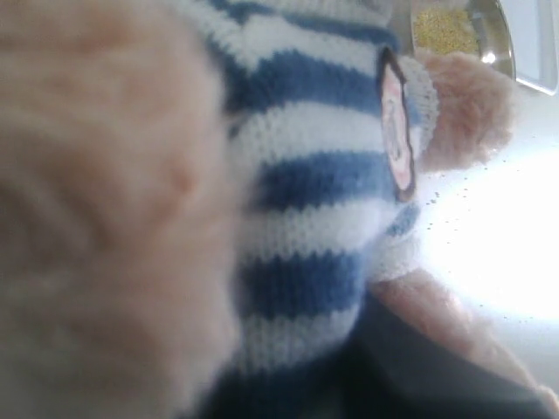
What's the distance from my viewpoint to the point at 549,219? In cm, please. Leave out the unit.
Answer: 52.4
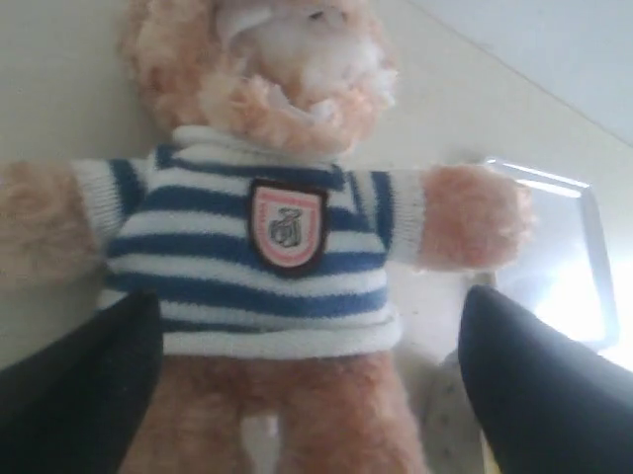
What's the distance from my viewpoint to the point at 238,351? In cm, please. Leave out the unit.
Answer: 17.0
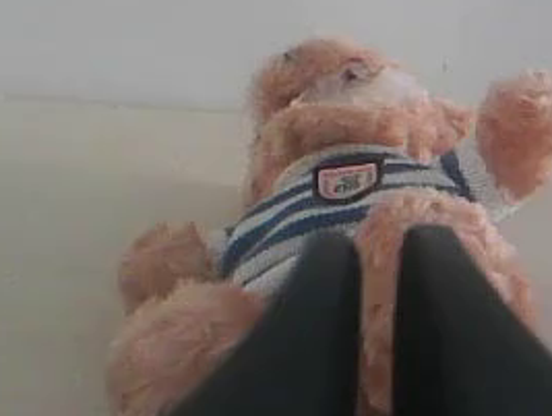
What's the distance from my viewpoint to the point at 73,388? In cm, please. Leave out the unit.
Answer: 45.6
